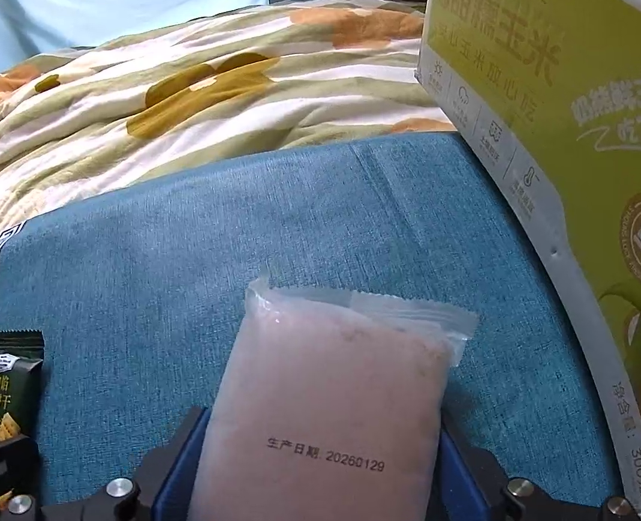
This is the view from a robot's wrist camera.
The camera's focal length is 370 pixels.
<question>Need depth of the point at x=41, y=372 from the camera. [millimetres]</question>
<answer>126 millimetres</answer>
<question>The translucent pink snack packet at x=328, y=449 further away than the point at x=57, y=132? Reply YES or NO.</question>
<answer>NO</answer>
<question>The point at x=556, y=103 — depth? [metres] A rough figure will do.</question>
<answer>0.11 metres</answer>
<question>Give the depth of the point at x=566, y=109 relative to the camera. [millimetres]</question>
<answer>108 millimetres</answer>
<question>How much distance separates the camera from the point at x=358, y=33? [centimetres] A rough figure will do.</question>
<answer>66 centimetres</answer>
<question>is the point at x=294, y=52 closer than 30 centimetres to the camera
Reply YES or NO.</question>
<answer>NO</answer>
